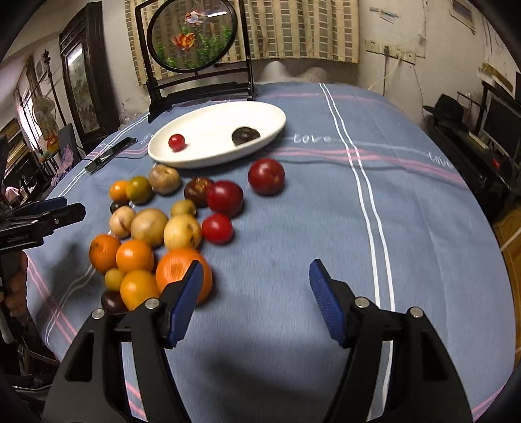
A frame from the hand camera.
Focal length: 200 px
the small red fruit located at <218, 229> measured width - 0.029 metres
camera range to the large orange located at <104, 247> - 0.159 metres
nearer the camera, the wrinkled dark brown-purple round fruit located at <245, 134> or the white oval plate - The wrinkled dark brown-purple round fruit
